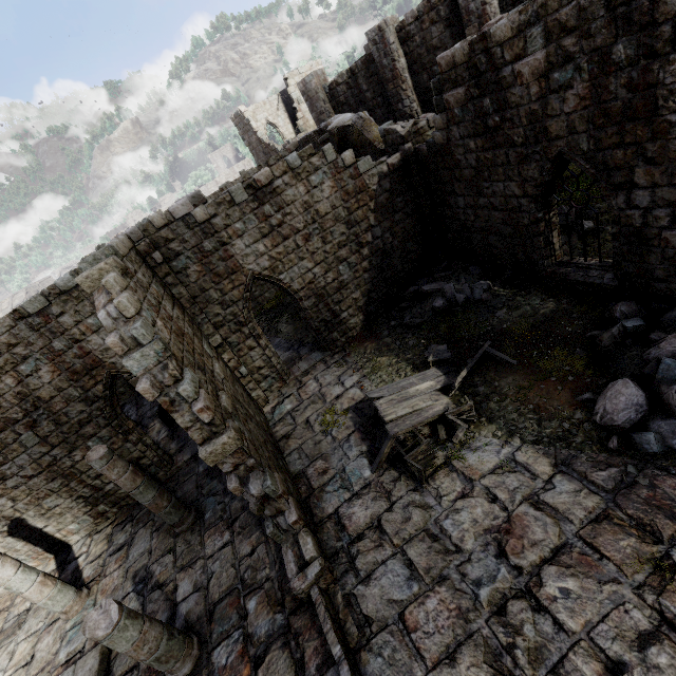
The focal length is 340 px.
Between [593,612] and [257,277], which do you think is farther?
[257,277]

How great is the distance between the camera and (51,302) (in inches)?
362

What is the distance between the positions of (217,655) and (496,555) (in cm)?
566

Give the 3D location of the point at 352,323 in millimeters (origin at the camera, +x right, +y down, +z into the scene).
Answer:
(551, -551, 13055)

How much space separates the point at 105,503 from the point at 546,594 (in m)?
12.9

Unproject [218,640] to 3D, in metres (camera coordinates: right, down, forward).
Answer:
(-2.39, 6.04, 6.75)

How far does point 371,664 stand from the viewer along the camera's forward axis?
5355 millimetres

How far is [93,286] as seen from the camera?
6.62 meters

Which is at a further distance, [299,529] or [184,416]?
[299,529]

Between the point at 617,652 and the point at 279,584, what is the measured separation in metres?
5.65

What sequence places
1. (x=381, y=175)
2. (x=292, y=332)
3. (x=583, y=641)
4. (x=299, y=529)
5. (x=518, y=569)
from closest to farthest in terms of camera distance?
(x=583, y=641)
(x=518, y=569)
(x=299, y=529)
(x=381, y=175)
(x=292, y=332)

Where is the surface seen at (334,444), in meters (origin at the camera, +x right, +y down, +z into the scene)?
(-0.10, 2.97, 9.45)

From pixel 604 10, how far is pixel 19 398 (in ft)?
51.2

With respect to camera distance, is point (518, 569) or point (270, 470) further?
point (270, 470)

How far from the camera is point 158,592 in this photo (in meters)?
8.30

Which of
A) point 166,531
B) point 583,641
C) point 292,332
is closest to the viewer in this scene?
point 583,641

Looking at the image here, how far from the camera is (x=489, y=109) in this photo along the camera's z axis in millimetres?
8047

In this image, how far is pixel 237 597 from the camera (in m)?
7.28

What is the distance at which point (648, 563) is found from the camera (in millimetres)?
4797

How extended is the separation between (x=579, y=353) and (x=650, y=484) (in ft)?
10.2

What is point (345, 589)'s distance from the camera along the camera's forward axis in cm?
639

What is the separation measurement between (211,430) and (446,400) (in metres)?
5.46

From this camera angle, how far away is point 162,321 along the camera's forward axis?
286 inches
